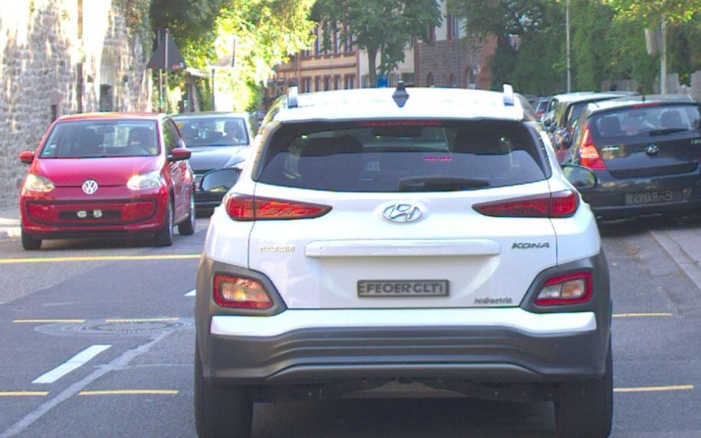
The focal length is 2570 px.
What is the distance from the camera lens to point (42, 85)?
38.4 meters

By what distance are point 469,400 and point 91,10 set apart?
32.2 metres

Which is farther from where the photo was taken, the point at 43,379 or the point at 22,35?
the point at 22,35

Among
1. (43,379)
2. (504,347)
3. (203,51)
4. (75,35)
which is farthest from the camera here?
(203,51)

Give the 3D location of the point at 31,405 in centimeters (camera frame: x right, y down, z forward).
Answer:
(-160, 93, 1294)

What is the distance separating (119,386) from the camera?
540 inches

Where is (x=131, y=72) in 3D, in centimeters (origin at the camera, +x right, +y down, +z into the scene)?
(-403, -268, 4718)

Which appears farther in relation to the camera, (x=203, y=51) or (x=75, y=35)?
(x=203, y=51)

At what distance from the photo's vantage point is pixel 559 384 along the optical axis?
34.0 feet

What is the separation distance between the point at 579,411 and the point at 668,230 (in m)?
17.3

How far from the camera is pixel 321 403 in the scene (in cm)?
1086

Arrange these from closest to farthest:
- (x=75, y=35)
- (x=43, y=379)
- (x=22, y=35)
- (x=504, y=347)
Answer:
(x=504, y=347)
(x=43, y=379)
(x=22, y=35)
(x=75, y=35)

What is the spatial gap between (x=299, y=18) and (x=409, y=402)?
2684 inches

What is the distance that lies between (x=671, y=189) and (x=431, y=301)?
56.2 ft

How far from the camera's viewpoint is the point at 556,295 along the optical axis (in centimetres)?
1037

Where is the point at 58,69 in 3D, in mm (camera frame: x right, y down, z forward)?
(-4521, -2300, 39740)

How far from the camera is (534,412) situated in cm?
1075

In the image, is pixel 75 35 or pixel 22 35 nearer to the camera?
pixel 22 35

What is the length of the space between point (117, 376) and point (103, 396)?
0.93 m

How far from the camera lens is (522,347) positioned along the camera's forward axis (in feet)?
33.7

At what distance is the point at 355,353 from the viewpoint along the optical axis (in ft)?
33.8

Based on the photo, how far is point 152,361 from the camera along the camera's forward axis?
49.6ft

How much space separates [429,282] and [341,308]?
37 cm
